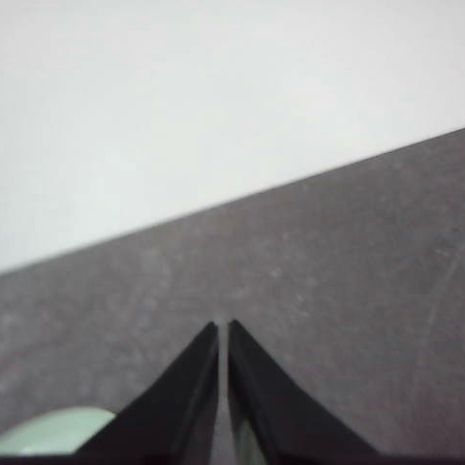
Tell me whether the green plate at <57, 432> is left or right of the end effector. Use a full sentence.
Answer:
Relative to the end effector, the green plate at <57, 432> falls on the left.
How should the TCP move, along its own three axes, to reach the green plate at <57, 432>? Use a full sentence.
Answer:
The gripper should go 5.2 inches to the left, 8.2 inches down and 6.7 inches forward.
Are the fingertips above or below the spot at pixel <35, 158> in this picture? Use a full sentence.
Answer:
In the picture, the fingertips are below the spot at pixel <35, 158>.
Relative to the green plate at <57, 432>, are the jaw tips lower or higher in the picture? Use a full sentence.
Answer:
In the picture, the jaw tips appear higher than the green plate at <57, 432>.
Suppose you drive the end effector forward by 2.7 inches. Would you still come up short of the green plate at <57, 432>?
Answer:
Yes.
